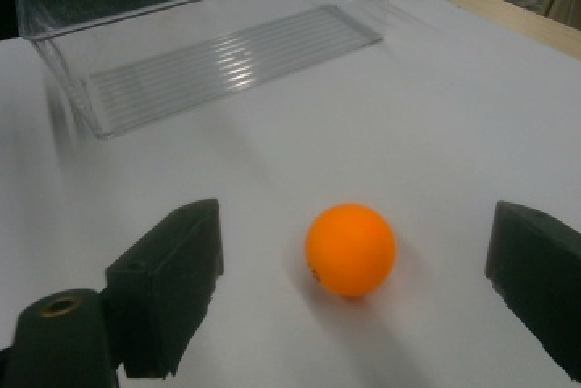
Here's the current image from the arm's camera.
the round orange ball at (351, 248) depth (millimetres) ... 142
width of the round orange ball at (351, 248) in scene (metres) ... 0.04
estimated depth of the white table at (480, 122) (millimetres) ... 244
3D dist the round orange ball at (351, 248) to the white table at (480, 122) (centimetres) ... 16
